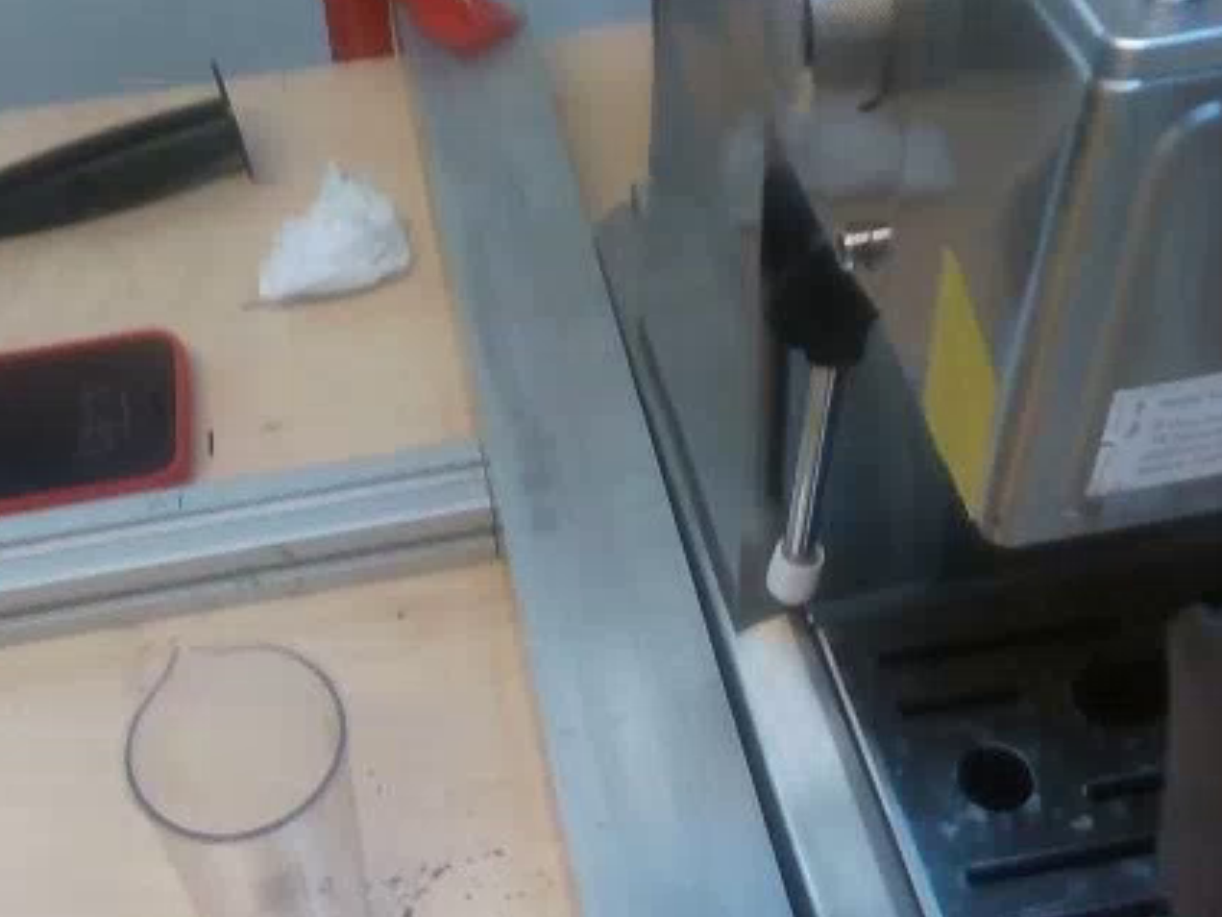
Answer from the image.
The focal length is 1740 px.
**Is the left half of the image free of the part of the espresso machine at pixel (961, 258)?**
yes

**If this photo were printed across a two-page spread, which page would the white tissue at pixel (347, 243) be on, right or left?**
left

**Seen from the camera, is the motion right or left when the hand shifts sideways from where the white tissue at pixel (347, 243) is to where the thick metal bar at pixel (672, 863) is?**
right

**Towing the thick metal bar at pixel (672, 863) and the white tissue at pixel (347, 243) away from the lens together, is the white tissue at pixel (347, 243) the trailing one?**
no

**To push the espresso machine at pixel (961, 258) off the nearer of the photo's left and right edges, which side of it do I poke, right or left?**
left

